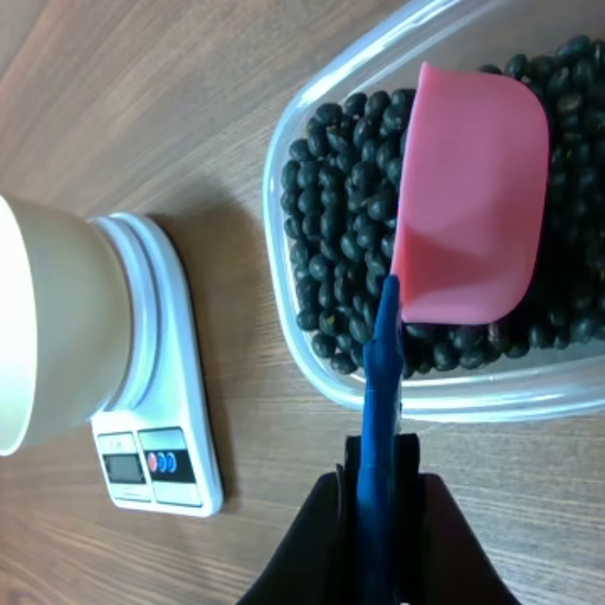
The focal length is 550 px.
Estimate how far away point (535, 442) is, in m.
0.218
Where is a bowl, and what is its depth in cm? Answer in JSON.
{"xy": [459, 34], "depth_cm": 15.9}
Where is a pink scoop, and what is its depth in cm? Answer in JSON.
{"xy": [474, 177], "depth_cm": 13.6}
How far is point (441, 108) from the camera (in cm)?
13.7
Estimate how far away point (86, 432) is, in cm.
50.9
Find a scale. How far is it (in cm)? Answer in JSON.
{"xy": [148, 427], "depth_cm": 38.1}
